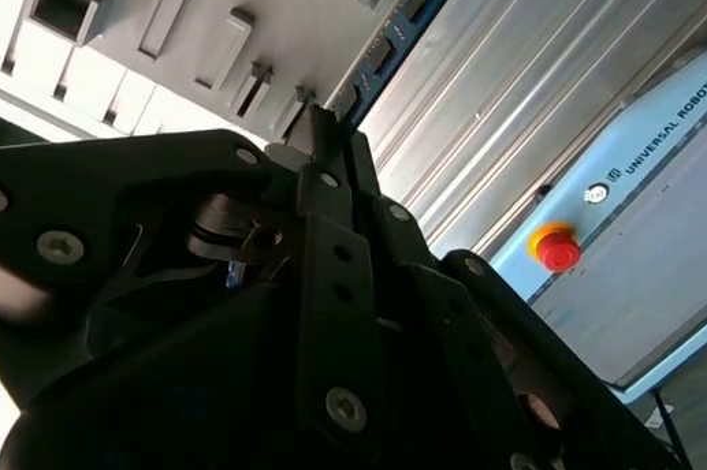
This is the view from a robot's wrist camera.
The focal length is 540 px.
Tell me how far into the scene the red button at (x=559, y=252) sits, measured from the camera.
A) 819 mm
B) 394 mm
B
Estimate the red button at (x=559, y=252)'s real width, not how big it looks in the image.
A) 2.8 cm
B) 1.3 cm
A
